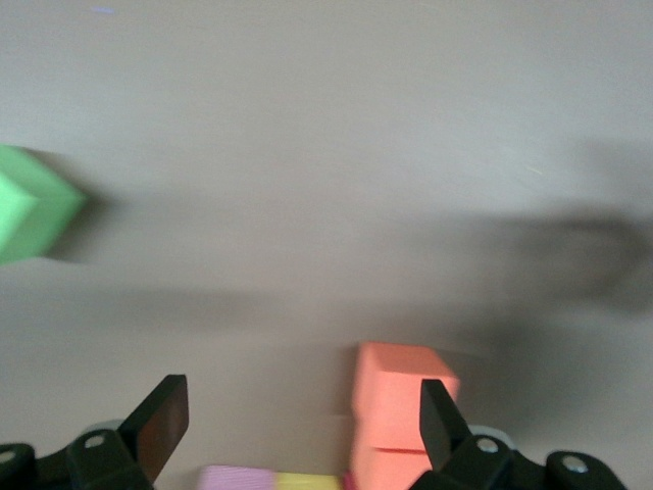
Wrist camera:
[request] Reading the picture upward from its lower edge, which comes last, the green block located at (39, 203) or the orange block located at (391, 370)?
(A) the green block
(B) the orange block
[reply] (A)
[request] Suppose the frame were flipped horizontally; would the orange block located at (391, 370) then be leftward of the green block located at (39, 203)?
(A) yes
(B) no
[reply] (A)
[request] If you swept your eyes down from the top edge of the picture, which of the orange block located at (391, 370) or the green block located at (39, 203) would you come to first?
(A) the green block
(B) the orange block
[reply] (A)
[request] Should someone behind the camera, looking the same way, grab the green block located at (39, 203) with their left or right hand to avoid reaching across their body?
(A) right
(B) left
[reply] (B)
